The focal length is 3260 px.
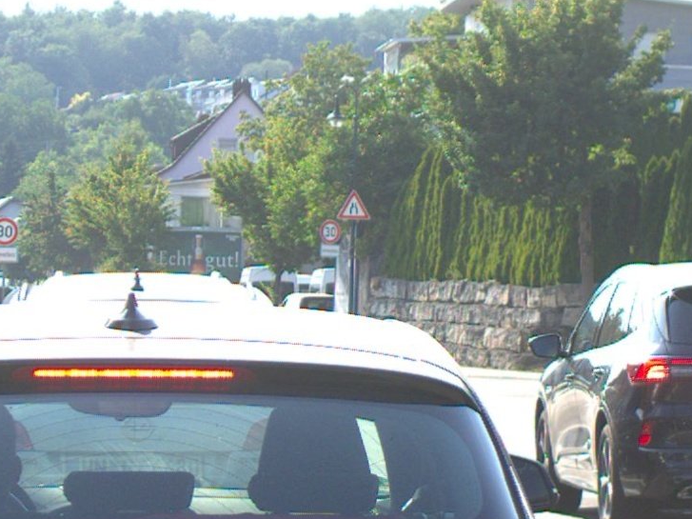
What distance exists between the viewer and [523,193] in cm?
6287

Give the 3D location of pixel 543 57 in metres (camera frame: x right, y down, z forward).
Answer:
(3.73, -3.79, 62.13)

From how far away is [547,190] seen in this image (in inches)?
2441

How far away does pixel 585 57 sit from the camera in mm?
60994

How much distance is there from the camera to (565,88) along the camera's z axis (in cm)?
6170

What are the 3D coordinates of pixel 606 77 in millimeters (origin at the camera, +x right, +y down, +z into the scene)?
(4877, -3379, 61681)

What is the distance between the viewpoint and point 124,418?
5.25 metres

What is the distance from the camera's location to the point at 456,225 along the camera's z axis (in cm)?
7895

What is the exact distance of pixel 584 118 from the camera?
6179 cm

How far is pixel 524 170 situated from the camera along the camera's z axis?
6219 centimetres

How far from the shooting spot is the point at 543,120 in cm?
6165

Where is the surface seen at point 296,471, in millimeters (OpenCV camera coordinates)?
(-92, 394, 6094)
